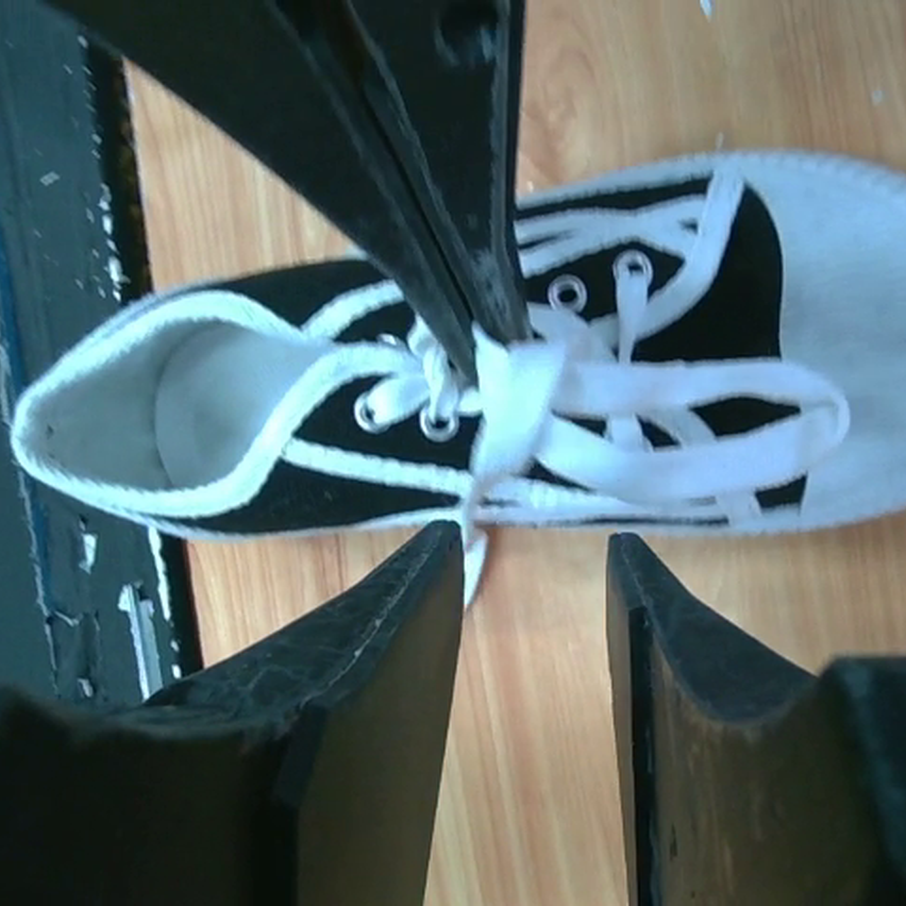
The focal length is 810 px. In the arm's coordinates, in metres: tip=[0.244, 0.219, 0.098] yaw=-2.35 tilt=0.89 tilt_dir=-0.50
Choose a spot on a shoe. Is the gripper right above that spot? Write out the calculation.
Shoe: pixel (763, 382)
Going straight down, the gripper lands at: (592, 523)
Offset right in the image ~ 0.040 m
Offset up in the image ~ 0.031 m
Image right, in the arm's axes = (cos(yaw), sin(yaw)) = (cos(-2.35), sin(-2.35)) = (-0.703, -0.711)
Image up, in the arm's axes = (-sin(yaw), cos(yaw)) = (0.711, -0.703)
Move = offset right * image right + offset up * image up = 0.040 * (-0.703, -0.711) + 0.031 * (0.711, -0.703) = (-0.006, -0.050) m
Target = tip + move = (0.244, 0.219) + (-0.006, -0.050) = (0.238, 0.169) m
Distance to move = sqrt((-0.006)**2 + (-0.050)**2) = 0.050 m
Lined up (within 0.02 m)? 0.050 >= 0.02, so no
